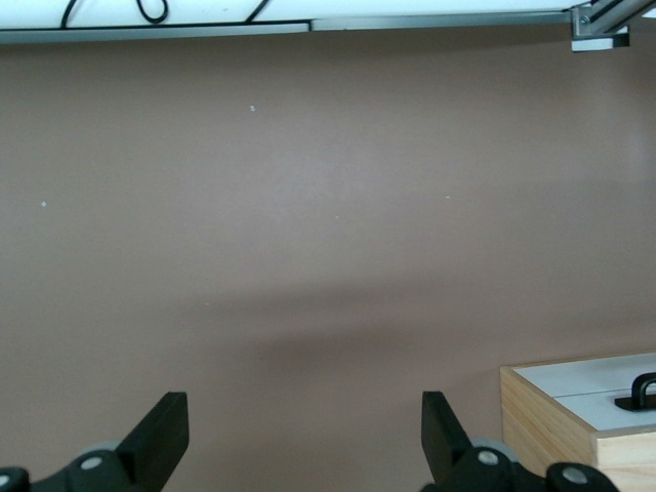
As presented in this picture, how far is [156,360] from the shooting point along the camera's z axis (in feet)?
1.840

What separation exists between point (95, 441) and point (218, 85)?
53.2cm

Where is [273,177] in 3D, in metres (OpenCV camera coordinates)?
(-0.080, -0.101, 0.551)

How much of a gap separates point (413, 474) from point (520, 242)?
1.250 ft

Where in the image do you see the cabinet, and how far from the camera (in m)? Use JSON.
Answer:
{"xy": [554, 420], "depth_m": 0.466}

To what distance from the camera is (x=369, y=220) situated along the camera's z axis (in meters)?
0.563

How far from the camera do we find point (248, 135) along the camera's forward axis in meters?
0.545

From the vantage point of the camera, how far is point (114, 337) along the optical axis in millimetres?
555

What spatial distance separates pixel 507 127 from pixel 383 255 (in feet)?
0.836

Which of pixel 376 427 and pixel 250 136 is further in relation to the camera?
pixel 376 427

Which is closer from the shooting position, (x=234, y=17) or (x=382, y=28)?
(x=234, y=17)

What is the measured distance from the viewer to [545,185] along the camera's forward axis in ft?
1.882

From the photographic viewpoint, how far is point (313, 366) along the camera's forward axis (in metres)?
0.574

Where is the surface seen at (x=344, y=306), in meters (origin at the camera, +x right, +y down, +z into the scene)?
(0.020, 0.081, 0.571)

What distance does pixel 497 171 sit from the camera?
568 millimetres

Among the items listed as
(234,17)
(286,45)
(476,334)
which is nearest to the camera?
(234,17)

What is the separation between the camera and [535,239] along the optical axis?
1.900 ft

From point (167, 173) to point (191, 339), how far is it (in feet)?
0.768
